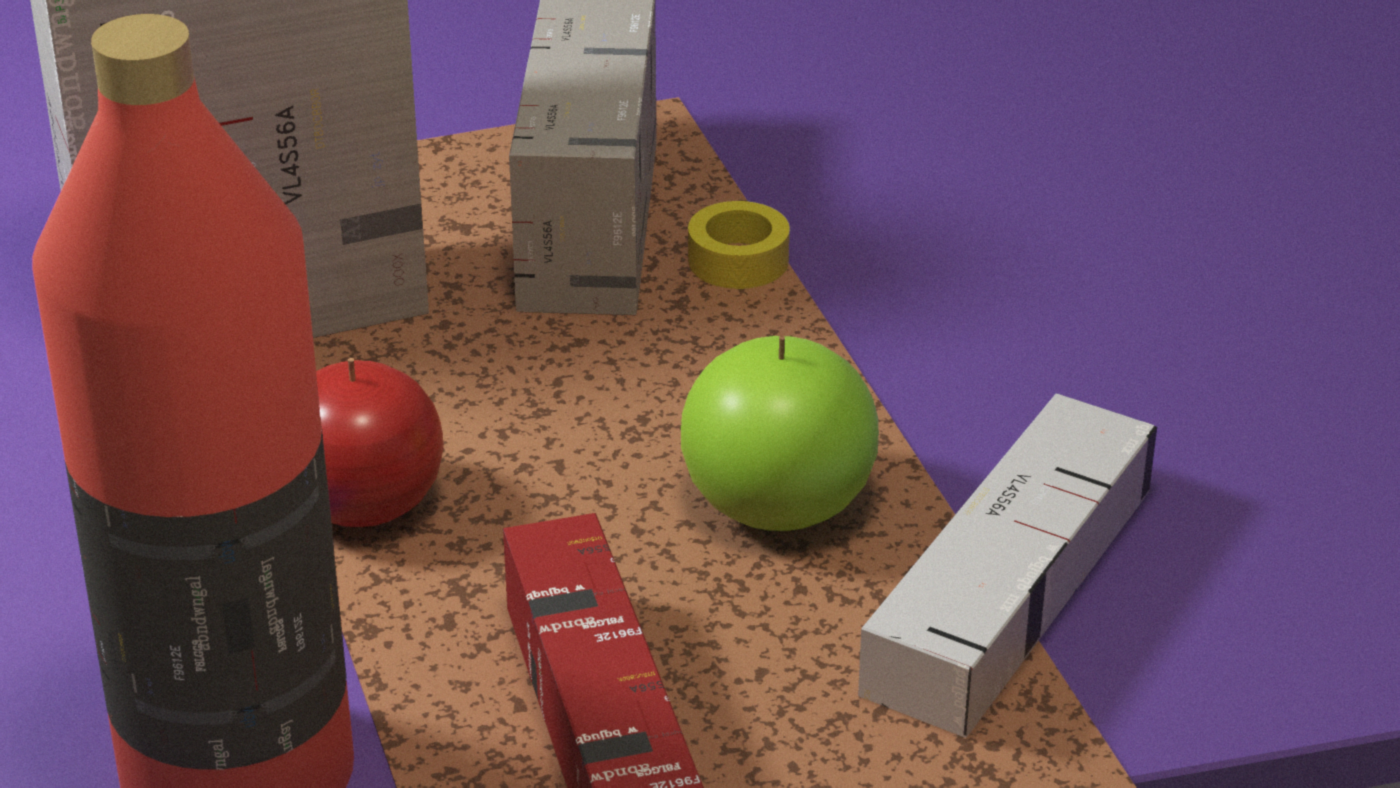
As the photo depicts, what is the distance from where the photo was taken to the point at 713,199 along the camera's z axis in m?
1.356

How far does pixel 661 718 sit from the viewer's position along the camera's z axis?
0.984m

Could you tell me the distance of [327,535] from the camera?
3.139 ft

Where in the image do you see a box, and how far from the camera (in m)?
(584, 157), 1.222 m

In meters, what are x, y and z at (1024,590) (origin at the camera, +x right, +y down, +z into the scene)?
(0.126, 0.076, 1.055)

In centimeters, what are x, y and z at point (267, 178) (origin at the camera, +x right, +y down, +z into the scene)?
(-19.1, -9.5, 120.0)

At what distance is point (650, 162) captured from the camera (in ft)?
4.424

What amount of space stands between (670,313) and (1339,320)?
0.314m

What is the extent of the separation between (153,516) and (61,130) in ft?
1.055

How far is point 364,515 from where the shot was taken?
3.664 feet

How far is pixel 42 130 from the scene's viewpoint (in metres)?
1.413

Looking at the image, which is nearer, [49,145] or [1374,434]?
[1374,434]

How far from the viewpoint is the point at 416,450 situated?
1.113m

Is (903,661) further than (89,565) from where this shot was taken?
Yes

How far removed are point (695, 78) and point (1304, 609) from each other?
1.654ft

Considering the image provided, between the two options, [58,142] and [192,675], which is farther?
[58,142]

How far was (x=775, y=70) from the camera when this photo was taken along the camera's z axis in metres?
1.467

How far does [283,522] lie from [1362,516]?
0.482 m
